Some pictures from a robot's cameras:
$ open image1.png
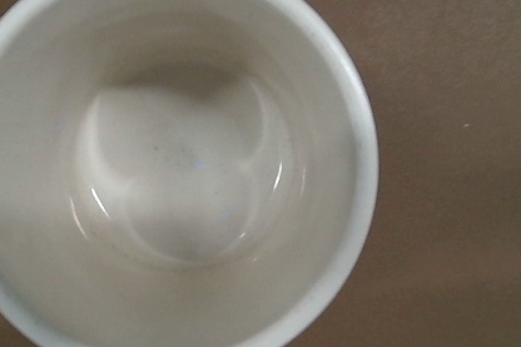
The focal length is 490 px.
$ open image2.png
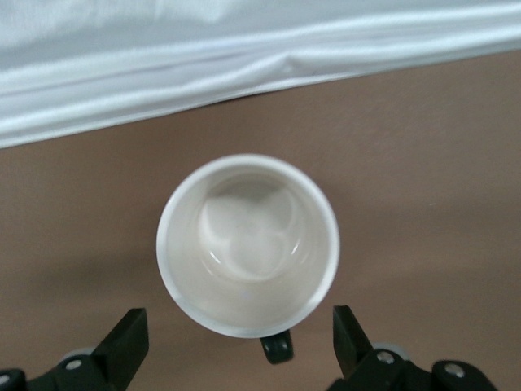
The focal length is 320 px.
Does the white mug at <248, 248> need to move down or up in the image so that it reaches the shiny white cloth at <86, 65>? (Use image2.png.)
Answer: up
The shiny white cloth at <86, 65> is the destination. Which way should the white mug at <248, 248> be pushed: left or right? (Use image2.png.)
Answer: left
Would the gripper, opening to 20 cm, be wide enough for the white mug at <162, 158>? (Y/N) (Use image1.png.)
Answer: Y
